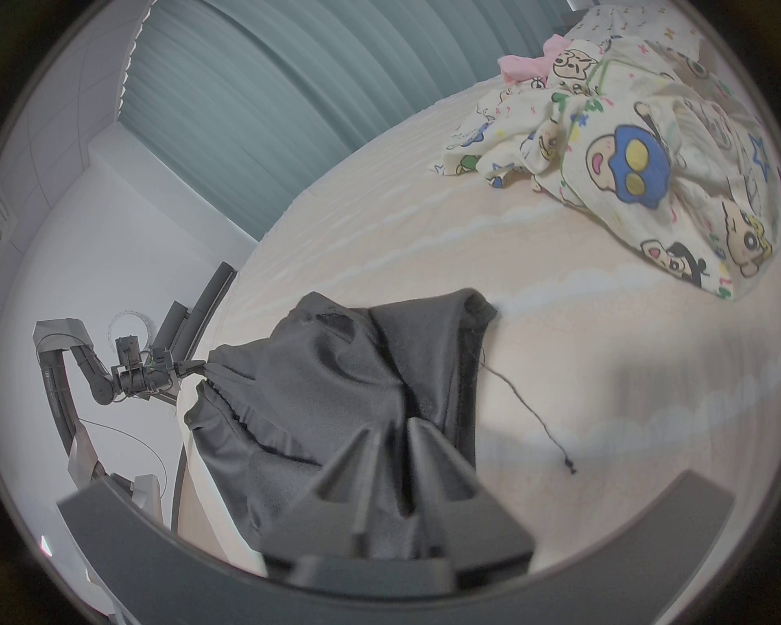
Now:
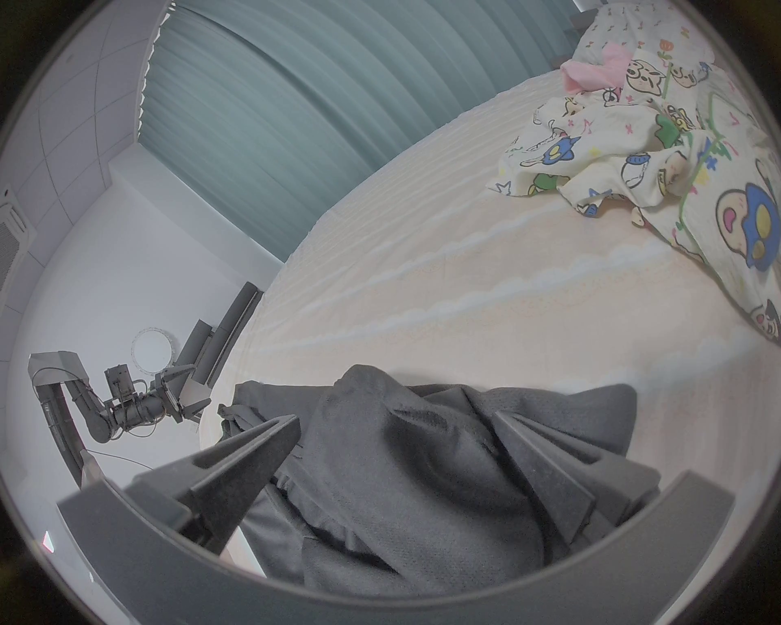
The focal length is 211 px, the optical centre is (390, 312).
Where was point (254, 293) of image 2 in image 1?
[229, 273]
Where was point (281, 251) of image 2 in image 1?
[258, 231]
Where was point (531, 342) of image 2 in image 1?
[425, 279]
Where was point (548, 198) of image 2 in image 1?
[471, 176]
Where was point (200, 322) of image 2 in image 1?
[176, 304]
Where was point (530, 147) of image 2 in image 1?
[466, 133]
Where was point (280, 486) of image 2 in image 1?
[242, 420]
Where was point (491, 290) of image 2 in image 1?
[408, 246]
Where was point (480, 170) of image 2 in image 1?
[431, 155]
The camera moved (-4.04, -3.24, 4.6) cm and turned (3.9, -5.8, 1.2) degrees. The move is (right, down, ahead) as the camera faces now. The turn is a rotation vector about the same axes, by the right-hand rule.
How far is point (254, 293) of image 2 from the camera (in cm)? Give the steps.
Same point in image 1: (229, 273)
Lens distortion: too large to triangulate
Depth ~ 207.9 cm
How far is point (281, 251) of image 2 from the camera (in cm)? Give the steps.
Same point in image 1: (258, 231)
Lens distortion: too large to triangulate
Depth ~ 223.0 cm
